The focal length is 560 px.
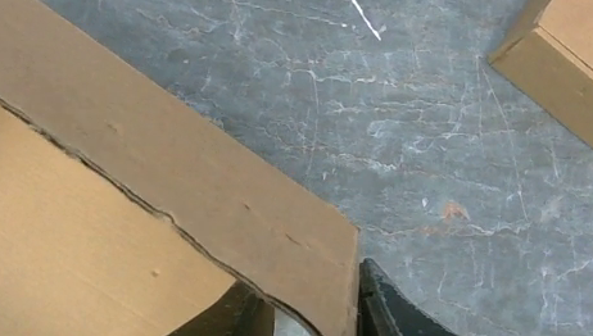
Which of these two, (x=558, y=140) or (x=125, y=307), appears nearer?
(x=125, y=307)

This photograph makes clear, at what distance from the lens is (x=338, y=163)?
382 mm

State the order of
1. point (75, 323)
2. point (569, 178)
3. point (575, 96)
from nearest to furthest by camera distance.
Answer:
point (75, 323)
point (575, 96)
point (569, 178)

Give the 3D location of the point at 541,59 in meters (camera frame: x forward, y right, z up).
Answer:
(0.369, 0.164, 0.072)

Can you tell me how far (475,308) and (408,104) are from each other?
0.151 m

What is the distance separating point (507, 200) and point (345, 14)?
0.178 metres

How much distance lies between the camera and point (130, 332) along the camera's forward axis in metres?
0.339

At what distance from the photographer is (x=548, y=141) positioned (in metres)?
0.407

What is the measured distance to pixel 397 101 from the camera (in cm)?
39.8

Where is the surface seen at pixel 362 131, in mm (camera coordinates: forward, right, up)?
(390, 47, 25)

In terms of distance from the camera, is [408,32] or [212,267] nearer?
[212,267]

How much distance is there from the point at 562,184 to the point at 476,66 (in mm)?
108

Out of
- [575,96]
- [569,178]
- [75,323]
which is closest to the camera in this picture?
[75,323]

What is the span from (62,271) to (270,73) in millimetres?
186

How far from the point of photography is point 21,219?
1.136 ft

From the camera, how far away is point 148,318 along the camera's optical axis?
342 millimetres

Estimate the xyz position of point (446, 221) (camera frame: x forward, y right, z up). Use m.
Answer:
(0.383, 0.105, -0.037)

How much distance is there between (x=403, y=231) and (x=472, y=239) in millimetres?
51

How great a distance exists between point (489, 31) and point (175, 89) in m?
0.236

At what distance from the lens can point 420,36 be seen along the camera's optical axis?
1.352ft

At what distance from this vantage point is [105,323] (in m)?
0.338

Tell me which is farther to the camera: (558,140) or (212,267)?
(558,140)

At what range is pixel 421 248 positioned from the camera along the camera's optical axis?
0.376 meters
